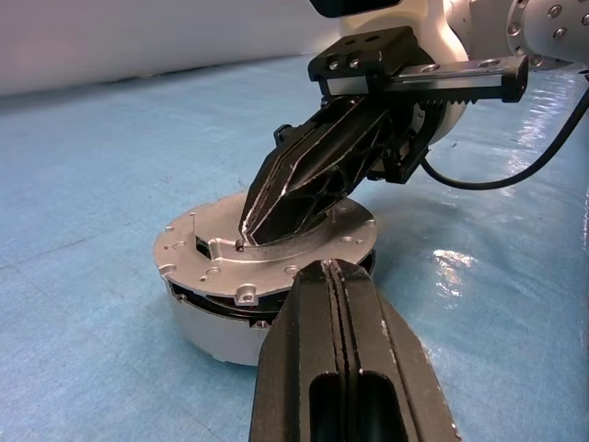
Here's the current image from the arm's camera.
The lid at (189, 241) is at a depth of 147mm.
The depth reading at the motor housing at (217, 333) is 131mm.
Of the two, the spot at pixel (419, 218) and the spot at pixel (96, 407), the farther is the spot at pixel (419, 218).
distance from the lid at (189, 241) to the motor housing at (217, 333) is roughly 39mm
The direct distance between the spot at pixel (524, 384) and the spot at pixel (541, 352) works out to 23mm.
